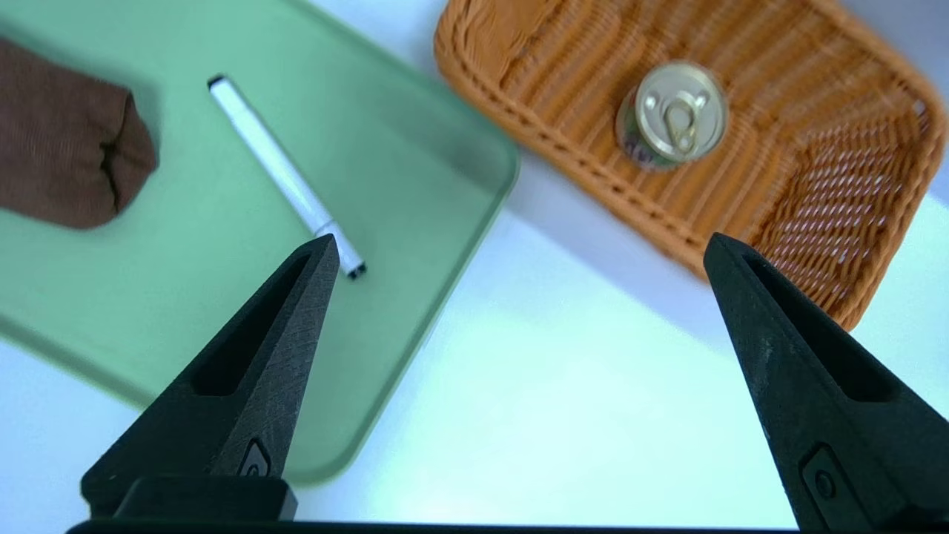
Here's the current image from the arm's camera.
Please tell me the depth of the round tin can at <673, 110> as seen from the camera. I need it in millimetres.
about 315 millimetres

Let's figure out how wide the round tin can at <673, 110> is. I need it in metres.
about 0.073 metres

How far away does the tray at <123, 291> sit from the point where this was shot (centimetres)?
about 28.8 centimetres

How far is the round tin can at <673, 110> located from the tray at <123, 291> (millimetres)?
about 363 millimetres

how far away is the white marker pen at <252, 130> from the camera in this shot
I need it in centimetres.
about 29.8 centimetres

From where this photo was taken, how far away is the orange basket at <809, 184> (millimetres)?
about 356 millimetres

